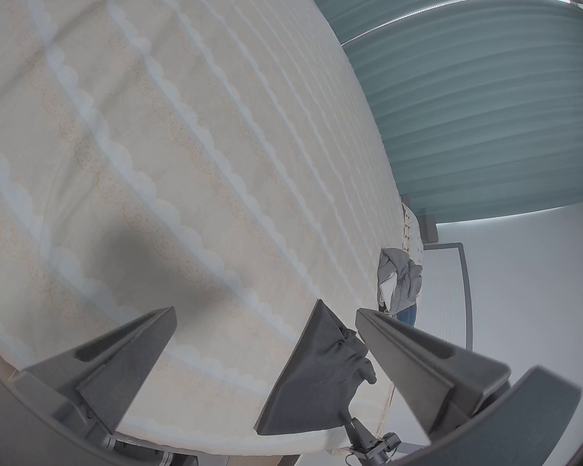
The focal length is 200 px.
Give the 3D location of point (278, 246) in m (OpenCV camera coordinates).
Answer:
(-0.015, 0.016, 0.236)

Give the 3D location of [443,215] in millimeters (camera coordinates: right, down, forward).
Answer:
(1457, -138, 1633)

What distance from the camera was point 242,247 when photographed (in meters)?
0.192

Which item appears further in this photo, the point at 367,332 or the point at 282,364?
the point at 282,364

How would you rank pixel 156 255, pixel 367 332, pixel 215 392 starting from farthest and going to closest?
pixel 215 392, pixel 156 255, pixel 367 332

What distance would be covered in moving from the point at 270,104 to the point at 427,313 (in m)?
1.484

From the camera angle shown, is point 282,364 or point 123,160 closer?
point 123,160

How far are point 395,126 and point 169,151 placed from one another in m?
1.632

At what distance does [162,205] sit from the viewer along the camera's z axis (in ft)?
0.424

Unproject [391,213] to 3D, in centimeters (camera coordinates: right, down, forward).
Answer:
(50.9, -9.4, 94.8)

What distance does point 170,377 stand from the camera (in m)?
0.120

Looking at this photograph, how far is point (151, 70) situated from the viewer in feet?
0.368

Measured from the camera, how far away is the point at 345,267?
15.63 inches

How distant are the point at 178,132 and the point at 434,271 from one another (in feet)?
5.599

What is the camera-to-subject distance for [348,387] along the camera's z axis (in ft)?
1.148

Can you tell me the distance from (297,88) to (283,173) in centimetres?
19.6

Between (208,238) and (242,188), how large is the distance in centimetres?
6.5

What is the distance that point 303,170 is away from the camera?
0.955 ft

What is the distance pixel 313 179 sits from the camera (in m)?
0.314

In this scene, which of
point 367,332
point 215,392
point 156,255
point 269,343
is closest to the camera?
point 367,332

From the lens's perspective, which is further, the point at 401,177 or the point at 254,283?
the point at 401,177

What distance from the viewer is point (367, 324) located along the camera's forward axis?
89 mm

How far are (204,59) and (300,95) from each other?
0.202 metres
